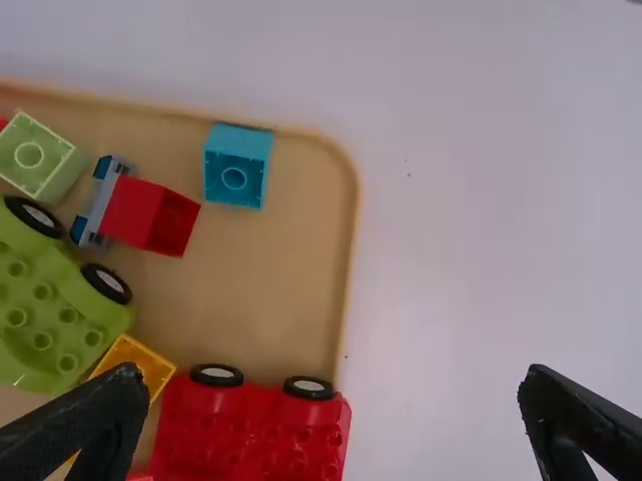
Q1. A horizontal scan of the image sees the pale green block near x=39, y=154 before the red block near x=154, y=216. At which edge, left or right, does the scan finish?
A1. right

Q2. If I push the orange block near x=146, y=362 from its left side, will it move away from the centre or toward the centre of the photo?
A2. toward the centre

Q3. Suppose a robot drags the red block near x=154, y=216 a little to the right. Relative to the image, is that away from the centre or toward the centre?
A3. toward the centre

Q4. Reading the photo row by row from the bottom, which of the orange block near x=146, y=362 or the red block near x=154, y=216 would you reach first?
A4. the orange block

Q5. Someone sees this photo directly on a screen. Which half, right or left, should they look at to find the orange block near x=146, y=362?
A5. left

